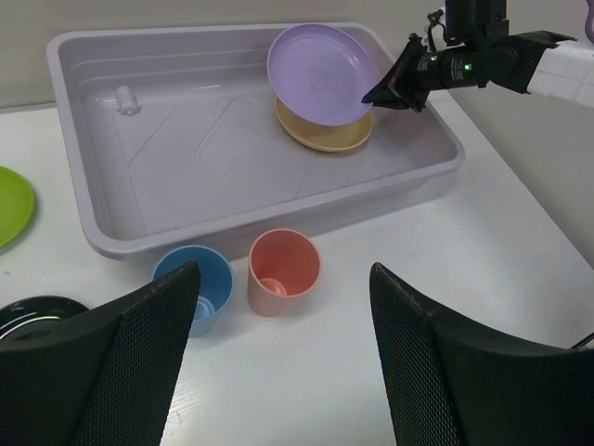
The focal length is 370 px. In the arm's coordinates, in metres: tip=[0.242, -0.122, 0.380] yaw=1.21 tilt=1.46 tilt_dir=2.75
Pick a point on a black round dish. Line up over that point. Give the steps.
Black round dish: pixel (25, 320)
Where the gripper would land: (221, 395)
Offset right in the image ≈ -0.240 m
Offset up in the image ≈ 0.070 m
Image right, in the arm's axes = (cos(yaw), sin(yaw)) = (cos(1.21), sin(1.21)) = (0.353, 0.936)
Image up, in the arm's axes = (-sin(yaw), cos(yaw)) = (-0.936, 0.353)
Move = offset right × image right + offset up × image up = -0.240 × (0.353, 0.936) + 0.070 × (-0.936, 0.353) = (-0.150, -0.200) m
Target = tip + move = (0.242, -0.122) + (-0.150, -0.200) = (0.092, -0.322) m
Length of the move = √((-0.150)² + (-0.200)²) = 0.250 m
Lined up already (within 0.02 m)? 0.250 ≥ 0.02, so no
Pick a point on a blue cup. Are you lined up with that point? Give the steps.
Blue cup: pixel (217, 283)
Where the gripper would land: (221, 395)
Offset right in the image ≈ -0.022 m
Offset up in the image ≈ 0.113 m
Image right, in the arm's axes = (cos(yaw), sin(yaw)) = (cos(1.21), sin(1.21)) = (0.353, 0.936)
Image up, in the arm's axes = (-sin(yaw), cos(yaw)) = (-0.936, 0.353)
Move = offset right × image right + offset up × image up = -0.022 × (0.353, 0.936) + 0.113 × (-0.936, 0.353) = (-0.114, 0.019) m
Target = tip + move = (0.242, -0.122) + (-0.114, 0.019) = (0.128, -0.103) m
Length of the move = √((-0.114)² + 0.019²) = 0.116 m
Lined up (within 0.02 m)? 0.116 ≥ 0.02, so no
